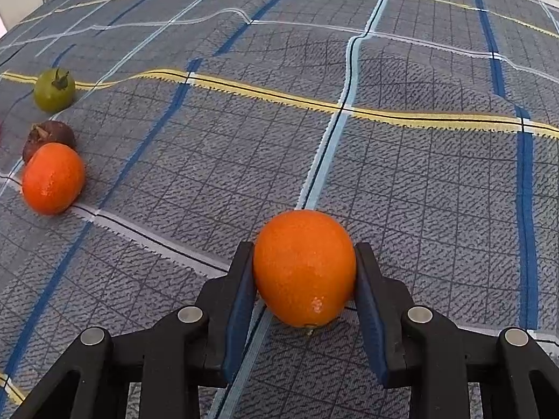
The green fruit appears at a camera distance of 8 inches.
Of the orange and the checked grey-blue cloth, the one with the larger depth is the checked grey-blue cloth.
